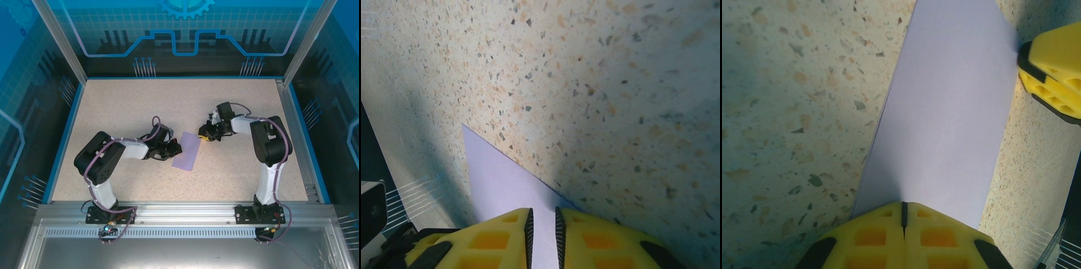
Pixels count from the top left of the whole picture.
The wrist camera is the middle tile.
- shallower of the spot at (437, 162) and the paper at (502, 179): the paper at (502, 179)
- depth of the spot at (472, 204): 0.180 metres
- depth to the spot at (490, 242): 0.070 metres
